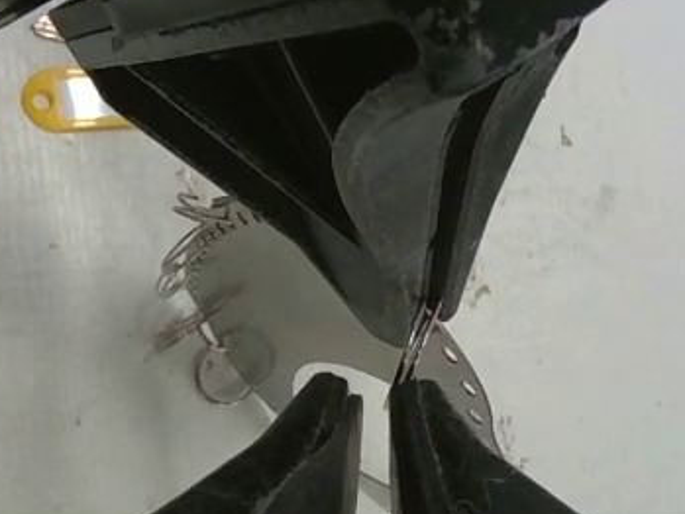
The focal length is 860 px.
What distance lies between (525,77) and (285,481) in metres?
0.059

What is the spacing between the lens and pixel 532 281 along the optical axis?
0.396 meters

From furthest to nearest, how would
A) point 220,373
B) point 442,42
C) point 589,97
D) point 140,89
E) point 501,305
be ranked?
point 589,97
point 501,305
point 220,373
point 140,89
point 442,42

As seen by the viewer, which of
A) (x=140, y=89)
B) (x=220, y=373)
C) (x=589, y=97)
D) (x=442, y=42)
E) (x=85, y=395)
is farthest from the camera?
(x=589, y=97)

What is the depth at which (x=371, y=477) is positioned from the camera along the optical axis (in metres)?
0.342

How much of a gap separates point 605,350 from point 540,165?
96 millimetres

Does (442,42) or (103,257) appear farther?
(103,257)

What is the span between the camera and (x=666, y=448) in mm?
424

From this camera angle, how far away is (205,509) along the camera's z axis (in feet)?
0.278

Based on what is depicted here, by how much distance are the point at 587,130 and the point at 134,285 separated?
0.242m

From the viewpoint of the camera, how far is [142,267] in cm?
31.1

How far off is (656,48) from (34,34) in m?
0.320

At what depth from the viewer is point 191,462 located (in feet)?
1.014

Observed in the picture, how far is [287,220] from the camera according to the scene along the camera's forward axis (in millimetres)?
155

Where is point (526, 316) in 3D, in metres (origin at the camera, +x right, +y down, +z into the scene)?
(0.086, 0.028, 0.392)

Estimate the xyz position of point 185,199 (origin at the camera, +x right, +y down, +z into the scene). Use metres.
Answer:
(-0.058, -0.021, 0.323)

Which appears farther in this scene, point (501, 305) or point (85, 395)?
point (501, 305)

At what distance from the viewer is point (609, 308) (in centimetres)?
41.7

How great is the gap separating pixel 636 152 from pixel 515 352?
0.137m

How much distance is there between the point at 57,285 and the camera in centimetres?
29.7

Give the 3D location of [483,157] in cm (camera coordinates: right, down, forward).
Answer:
(2.1, -1.4, 12.3)

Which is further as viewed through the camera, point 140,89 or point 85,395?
point 85,395

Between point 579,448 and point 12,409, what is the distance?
0.252 metres
